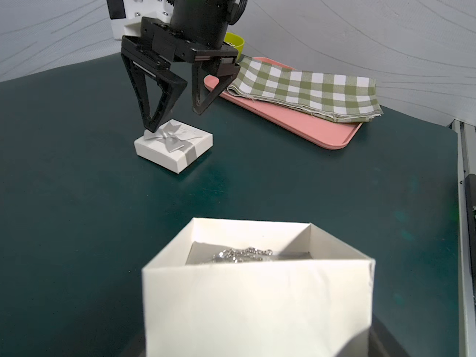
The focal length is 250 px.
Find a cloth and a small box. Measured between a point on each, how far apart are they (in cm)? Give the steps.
Cloth: pixel (337, 98), depth ≈ 50.9 cm
Small box: pixel (259, 315), depth ≈ 6.6 cm
Gap across the image ≈ 25.7 cm
Depth gap = 50.9 - 6.6 = 44.3 cm
Distance = sqrt(gap across the image^2 + depth gap^2) = sqrt(25.7^2 + 44.3^2) = 51.2 cm
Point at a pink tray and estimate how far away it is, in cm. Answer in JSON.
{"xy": [328, 133], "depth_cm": 42.7}
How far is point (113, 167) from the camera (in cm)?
31.3
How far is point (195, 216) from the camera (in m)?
0.276
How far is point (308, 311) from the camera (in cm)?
6.7
